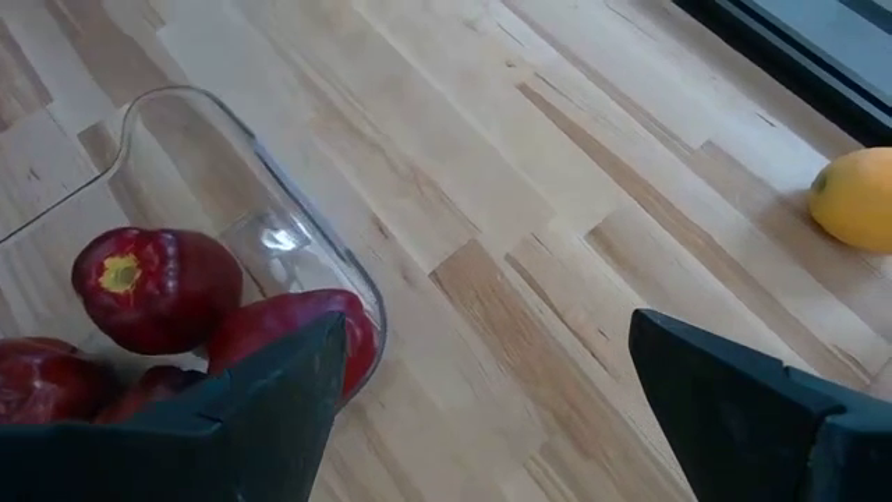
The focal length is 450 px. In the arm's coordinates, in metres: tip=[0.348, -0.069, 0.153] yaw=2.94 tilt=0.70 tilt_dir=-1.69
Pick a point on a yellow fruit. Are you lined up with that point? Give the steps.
Yellow fruit: pixel (850, 197)
Spot straight below the gripper: (494, 378)
Offset right in the image: about 0.201 m
Offset up in the image: about 0.094 m
Image right, in the arm's axes = (cos(yaw), sin(yaw)) = (cos(2.94), sin(2.94)) = (-0.980, 0.200)
Image up, in the arm's axes = (-sin(yaw), cos(yaw)) = (-0.200, -0.980)
Move = offset right * image right + offset up * image up = 0.201 * (-0.980, 0.200) + 0.094 * (-0.200, -0.980) = (-0.216, -0.052) m
New position = tip + move = (0.348, -0.069) + (-0.216, -0.052) = (0.132, -0.121) m
Length of the move = sqrt((-0.216)^2 + (-0.052)^2) = 0.222 m
Lined up (within 0.02 m)? 0.222 >= 0.02, so no
